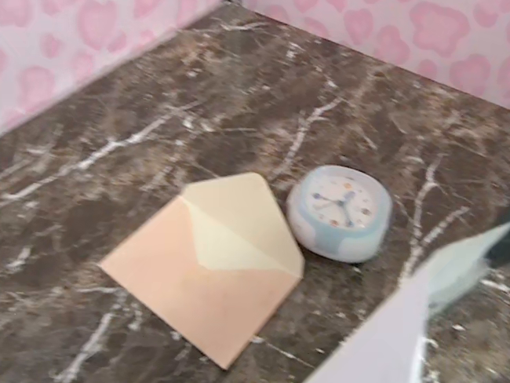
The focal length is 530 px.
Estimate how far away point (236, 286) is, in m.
0.49
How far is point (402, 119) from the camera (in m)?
0.70
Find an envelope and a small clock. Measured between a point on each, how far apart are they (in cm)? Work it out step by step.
Envelope: pixel (212, 264), depth ≈ 51.3 cm
Small clock: pixel (337, 198), depth ≈ 54.3 cm
Offset in the image plane ≈ 13.8 cm
Depth offset = 54.3 − 51.3 = 3.0 cm
Distance = √(offset in the image plane² + depth offset²) = √(13.8² + 3.0²) = 14.1 cm
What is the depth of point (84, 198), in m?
0.57
